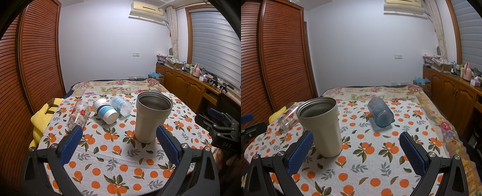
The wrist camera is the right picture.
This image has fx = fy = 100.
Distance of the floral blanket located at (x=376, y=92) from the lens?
About 1.34 m from the camera.
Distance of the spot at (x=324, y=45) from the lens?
About 2.03 m from the camera.
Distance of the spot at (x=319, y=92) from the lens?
About 2.52 m from the camera.
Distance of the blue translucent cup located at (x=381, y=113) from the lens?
About 0.30 m from the camera.
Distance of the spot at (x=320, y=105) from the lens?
About 0.24 m from the camera.
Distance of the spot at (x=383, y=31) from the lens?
About 1.82 m from the camera.
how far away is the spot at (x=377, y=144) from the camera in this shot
0.26 m or so.
